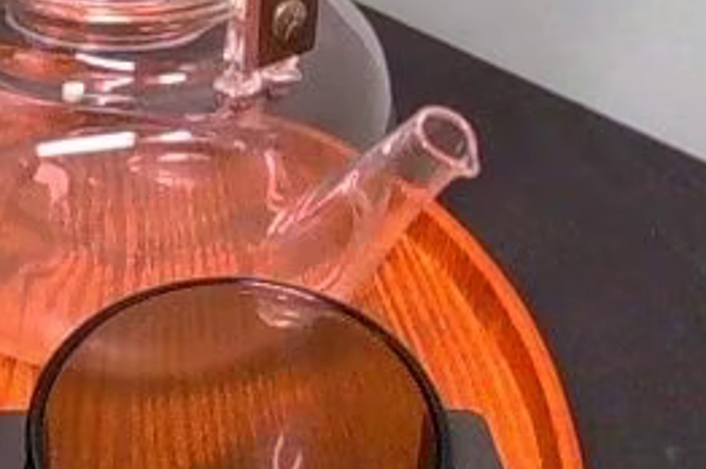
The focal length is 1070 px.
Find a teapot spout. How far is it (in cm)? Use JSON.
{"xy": [338, 233], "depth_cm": 24.2}
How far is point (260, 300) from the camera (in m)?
0.190
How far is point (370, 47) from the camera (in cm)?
28.5
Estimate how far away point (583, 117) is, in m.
0.409
